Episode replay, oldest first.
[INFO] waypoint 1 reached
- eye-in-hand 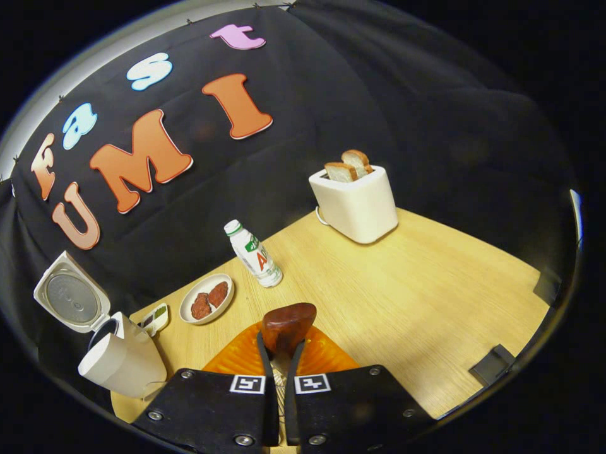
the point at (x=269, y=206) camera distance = 0.723 meters
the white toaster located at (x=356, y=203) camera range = 0.382 meters
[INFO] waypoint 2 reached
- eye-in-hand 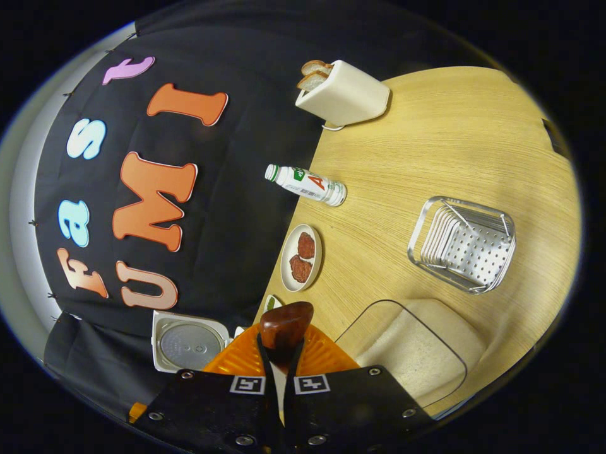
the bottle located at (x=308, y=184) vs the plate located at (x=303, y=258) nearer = the bottle
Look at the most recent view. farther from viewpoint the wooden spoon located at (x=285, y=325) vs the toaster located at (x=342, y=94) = the toaster
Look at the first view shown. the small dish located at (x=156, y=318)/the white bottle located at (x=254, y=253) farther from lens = the small dish
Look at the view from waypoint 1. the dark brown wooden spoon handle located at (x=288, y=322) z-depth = 0.091 meters
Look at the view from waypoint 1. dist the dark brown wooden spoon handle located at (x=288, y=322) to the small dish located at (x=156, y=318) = 0.678 meters
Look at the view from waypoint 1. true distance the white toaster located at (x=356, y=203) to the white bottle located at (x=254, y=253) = 0.238 meters
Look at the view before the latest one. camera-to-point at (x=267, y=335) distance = 0.091 meters
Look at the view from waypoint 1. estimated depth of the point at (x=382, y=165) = 0.801 meters
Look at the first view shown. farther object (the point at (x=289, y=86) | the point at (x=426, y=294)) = the point at (x=289, y=86)
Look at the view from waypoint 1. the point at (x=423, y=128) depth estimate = 0.556 meters
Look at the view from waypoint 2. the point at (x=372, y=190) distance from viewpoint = 0.386 meters
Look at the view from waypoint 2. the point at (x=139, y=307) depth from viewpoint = 0.663 meters
